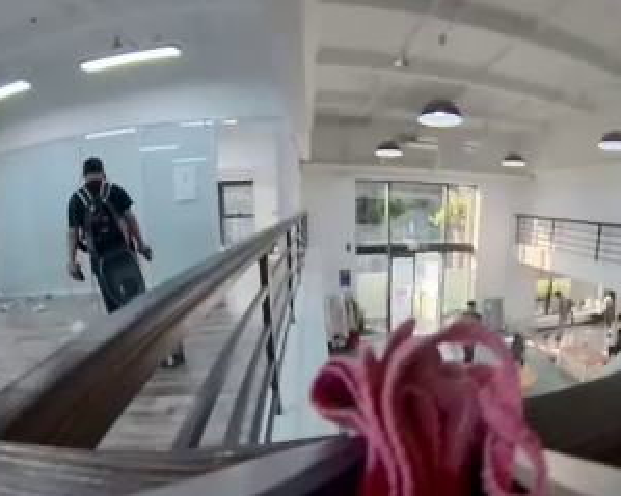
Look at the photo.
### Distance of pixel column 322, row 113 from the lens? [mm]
Somewhere near 6881mm.

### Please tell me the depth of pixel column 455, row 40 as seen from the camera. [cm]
It's 371.9cm away.

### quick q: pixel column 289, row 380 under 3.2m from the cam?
Yep

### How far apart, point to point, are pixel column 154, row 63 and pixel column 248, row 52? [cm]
About 136.1cm.

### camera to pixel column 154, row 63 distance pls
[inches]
The depth is 168.9in.

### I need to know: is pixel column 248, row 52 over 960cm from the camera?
Nope

